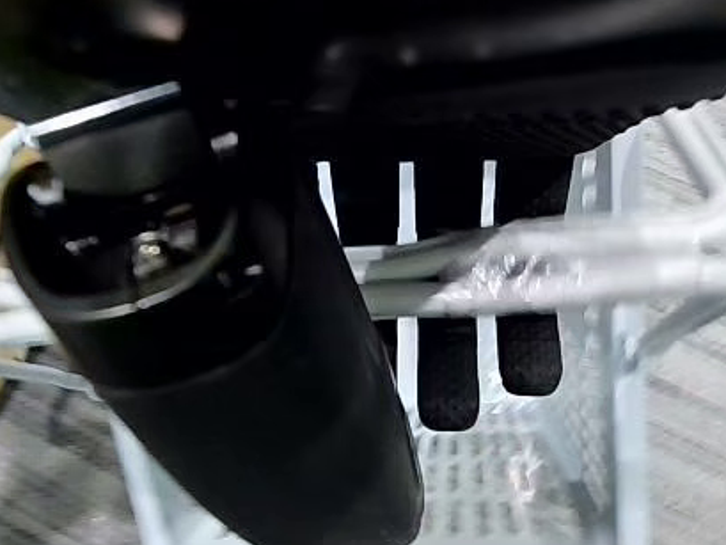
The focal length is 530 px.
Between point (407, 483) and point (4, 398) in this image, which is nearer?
point (407, 483)

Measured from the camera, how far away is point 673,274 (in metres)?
0.088

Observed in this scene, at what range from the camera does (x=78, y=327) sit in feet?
0.178

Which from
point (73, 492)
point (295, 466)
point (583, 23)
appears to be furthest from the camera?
point (73, 492)

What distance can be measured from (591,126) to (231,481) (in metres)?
0.065

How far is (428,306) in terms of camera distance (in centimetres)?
10.1

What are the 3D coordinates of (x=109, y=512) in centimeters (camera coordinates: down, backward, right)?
(26.1, -58.4, -27.5)

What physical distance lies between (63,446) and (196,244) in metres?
0.670

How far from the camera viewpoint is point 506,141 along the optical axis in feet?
0.238

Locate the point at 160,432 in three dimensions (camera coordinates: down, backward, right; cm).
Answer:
(1.9, -6.3, -2.3)

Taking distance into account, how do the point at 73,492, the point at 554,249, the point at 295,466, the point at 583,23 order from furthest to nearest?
the point at 73,492 → the point at 554,249 → the point at 295,466 → the point at 583,23

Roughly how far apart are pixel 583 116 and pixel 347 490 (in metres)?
0.062

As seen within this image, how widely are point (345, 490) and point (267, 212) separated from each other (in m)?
0.046

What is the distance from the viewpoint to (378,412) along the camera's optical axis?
0.079 meters

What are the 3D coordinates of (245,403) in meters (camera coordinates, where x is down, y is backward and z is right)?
(0.015, -0.063, -0.014)

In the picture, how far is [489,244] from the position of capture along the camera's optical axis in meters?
0.097

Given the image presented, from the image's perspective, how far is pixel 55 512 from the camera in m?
0.587

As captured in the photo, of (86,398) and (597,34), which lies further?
(86,398)

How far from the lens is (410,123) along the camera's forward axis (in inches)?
2.47

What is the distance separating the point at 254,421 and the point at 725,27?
6.4cm

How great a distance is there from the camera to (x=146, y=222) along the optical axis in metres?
0.058

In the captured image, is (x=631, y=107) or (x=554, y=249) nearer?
(x=631, y=107)

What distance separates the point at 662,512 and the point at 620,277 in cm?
60.3
